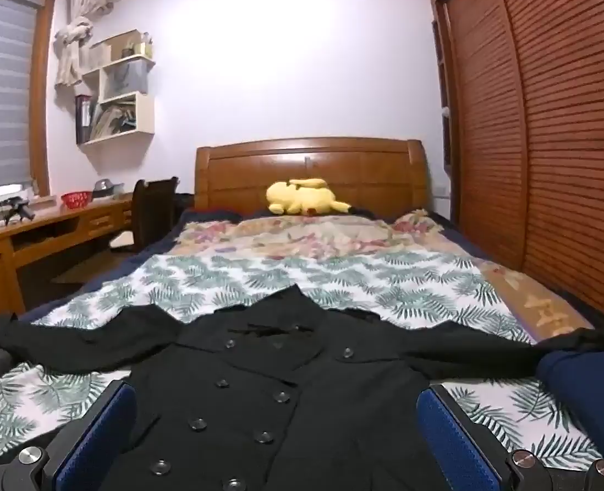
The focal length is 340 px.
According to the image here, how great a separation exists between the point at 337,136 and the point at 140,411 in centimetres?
198.9

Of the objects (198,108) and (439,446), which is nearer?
(439,446)

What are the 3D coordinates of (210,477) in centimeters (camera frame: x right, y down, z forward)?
(-9.1, 23.6, 27.9)

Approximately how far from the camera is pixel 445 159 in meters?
2.033

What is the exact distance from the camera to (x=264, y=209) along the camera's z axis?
1899mm

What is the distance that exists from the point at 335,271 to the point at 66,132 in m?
2.086

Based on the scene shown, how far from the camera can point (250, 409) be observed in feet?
1.363

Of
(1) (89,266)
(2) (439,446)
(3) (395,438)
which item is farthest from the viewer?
(1) (89,266)

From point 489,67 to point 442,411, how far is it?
151.9 cm

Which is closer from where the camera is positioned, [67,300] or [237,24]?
[67,300]

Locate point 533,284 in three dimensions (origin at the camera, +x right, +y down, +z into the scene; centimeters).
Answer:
(56.6, 7.5, 67.8)

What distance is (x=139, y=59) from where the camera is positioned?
1.874m

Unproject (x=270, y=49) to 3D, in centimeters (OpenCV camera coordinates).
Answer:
(-18.4, -132.1, 199.5)

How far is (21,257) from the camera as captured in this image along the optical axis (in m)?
1.106

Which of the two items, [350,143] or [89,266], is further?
[350,143]

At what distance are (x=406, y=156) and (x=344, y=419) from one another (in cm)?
190.0

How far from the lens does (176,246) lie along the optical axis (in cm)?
150.7

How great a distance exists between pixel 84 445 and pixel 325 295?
774 millimetres

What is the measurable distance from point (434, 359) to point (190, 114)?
218.2 cm

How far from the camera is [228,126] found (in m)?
2.120

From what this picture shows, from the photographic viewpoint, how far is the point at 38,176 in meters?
1.612

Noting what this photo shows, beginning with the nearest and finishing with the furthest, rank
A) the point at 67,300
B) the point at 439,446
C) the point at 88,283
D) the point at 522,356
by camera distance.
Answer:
the point at 439,446, the point at 522,356, the point at 67,300, the point at 88,283

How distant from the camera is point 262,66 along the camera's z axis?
2.022m
